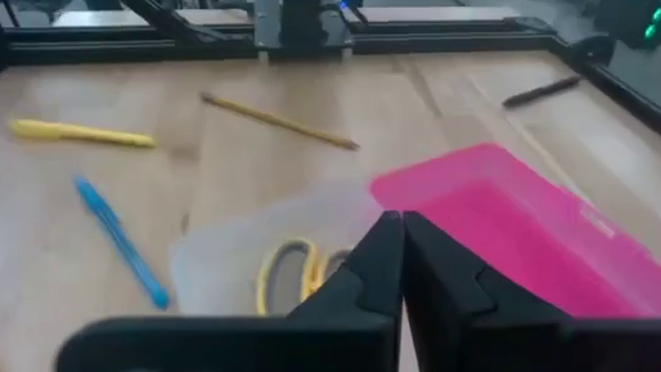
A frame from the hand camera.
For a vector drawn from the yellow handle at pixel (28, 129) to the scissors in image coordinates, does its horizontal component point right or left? Right
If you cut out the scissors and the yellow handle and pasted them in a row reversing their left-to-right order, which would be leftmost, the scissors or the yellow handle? The scissors
